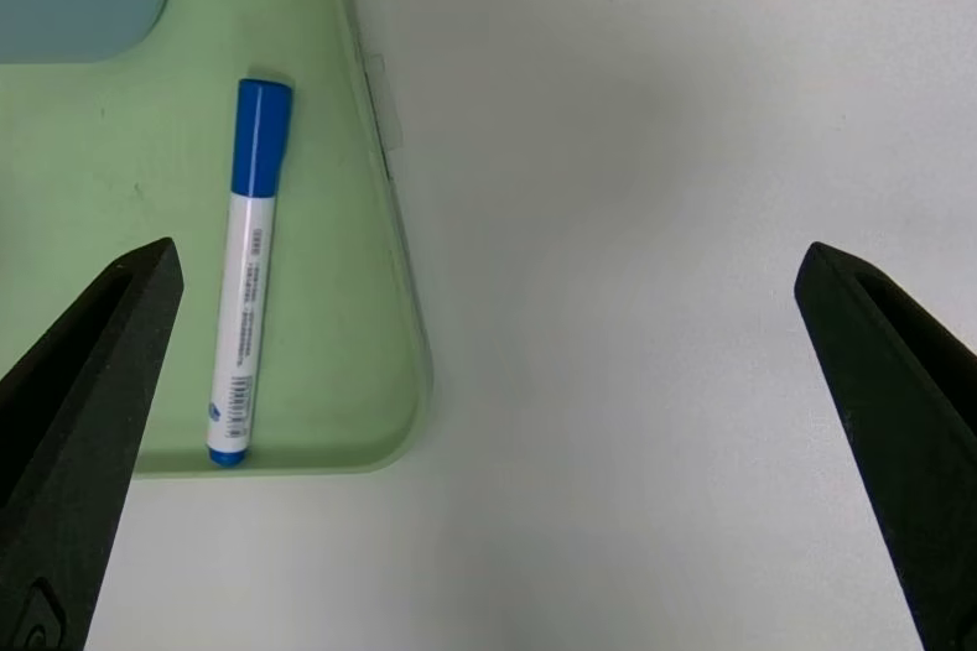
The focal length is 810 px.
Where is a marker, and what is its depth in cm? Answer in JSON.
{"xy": [264, 97], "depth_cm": 26.3}
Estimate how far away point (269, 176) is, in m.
0.274
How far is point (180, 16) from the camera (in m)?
0.285
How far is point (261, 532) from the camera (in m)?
0.330
